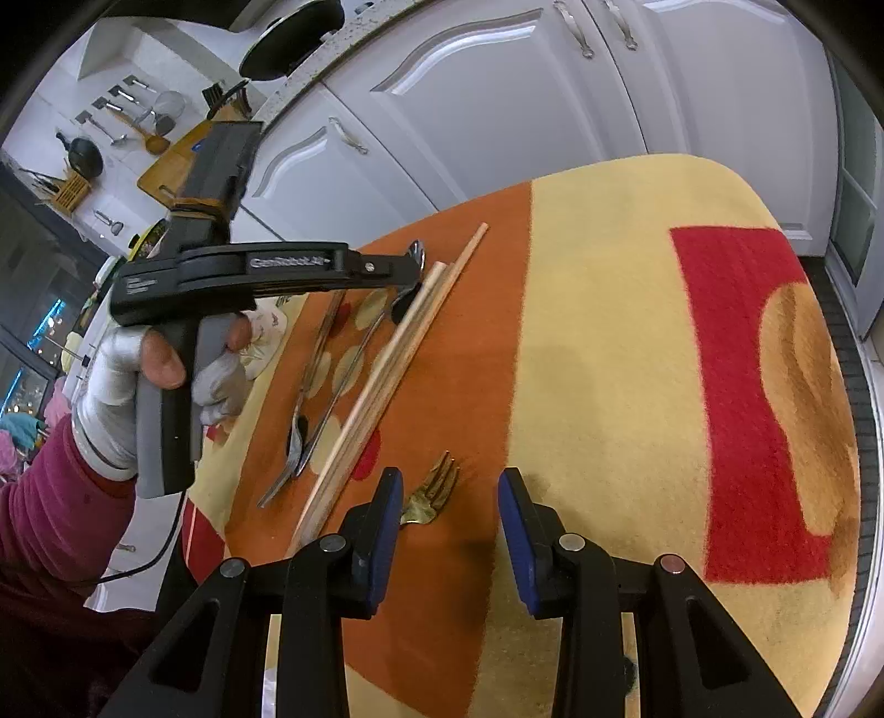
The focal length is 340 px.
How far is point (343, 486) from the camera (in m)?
0.185
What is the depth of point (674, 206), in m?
0.139
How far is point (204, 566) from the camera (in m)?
0.252
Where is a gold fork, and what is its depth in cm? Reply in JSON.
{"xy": [428, 500], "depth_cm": 14.9}
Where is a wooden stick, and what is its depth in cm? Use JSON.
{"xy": [382, 385], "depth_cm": 19.7}
